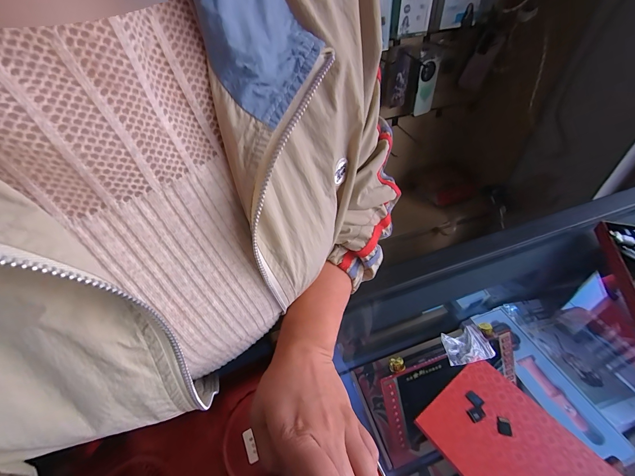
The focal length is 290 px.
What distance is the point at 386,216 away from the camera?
0.339 metres

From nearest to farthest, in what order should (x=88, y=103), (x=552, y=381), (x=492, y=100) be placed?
(x=88, y=103), (x=552, y=381), (x=492, y=100)

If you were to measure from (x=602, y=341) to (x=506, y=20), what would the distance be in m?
0.816

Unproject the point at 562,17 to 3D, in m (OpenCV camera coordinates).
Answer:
(0.561, -0.505, 0.657)

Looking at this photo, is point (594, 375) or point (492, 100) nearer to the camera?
point (594, 375)

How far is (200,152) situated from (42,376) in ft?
0.425

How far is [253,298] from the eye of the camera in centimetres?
20.8

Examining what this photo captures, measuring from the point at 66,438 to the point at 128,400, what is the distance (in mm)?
31

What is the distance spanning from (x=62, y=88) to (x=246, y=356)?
0.291m

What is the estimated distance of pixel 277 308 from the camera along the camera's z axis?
0.774 feet

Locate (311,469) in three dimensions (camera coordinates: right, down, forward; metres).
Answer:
(-0.004, 0.151, 0.186)

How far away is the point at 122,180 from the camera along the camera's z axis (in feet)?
0.434

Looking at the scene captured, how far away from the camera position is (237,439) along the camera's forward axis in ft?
0.817

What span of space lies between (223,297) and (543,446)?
1.043 feet

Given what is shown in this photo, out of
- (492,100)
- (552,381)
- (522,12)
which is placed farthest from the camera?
(492,100)

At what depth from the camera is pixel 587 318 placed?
577 millimetres

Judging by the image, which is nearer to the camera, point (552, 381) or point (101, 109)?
point (101, 109)

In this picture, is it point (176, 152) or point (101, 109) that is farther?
point (176, 152)

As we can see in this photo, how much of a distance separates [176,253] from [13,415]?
0.315 ft

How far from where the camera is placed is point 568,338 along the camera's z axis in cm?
58.2

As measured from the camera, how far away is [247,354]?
0.326 metres

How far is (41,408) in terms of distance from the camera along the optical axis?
13.4cm

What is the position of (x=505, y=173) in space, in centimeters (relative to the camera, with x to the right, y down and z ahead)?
(58.3, -20.0, 89.0)
